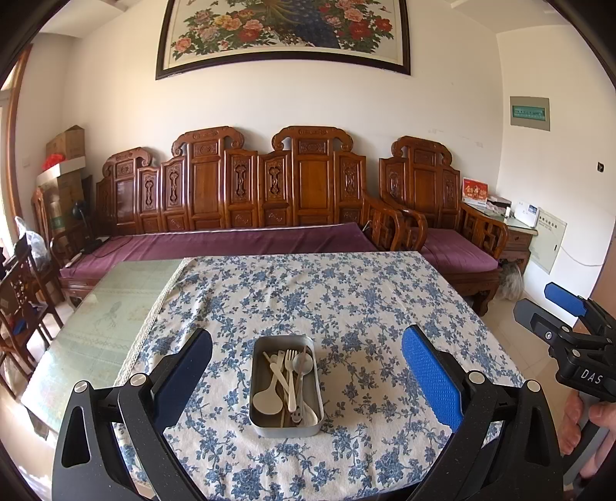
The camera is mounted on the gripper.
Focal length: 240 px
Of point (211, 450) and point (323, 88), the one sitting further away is point (323, 88).
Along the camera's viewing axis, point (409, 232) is 4 feet out.
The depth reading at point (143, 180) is 4 feet.
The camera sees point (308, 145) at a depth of 5 feet.
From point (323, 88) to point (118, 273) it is 5 feet.
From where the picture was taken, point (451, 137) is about 5 feet away.
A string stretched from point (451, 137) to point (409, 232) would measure 3 feet.
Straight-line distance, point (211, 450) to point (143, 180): 6 feet.
